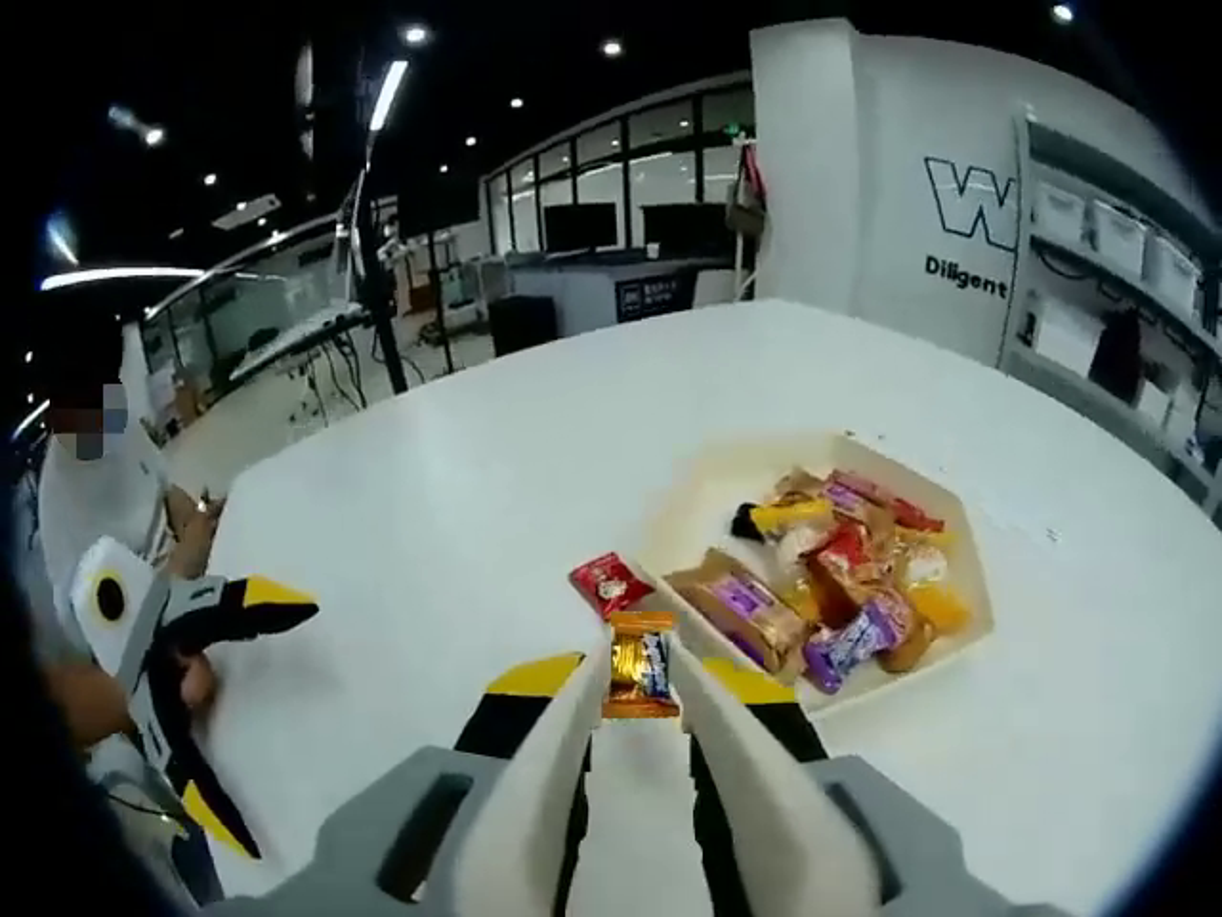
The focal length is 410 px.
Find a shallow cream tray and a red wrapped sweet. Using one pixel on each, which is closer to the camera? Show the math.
Shallow cream tray: pixel (969, 574), depth ~ 16.8 cm
Red wrapped sweet: pixel (611, 581), depth ~ 21.0 cm
Comparison: 16.8 < 21.0
Answer: shallow cream tray
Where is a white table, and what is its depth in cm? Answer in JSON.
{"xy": [440, 497], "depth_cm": 29.9}
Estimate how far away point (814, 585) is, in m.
0.184
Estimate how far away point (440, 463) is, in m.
0.342
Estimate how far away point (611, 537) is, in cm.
25.6
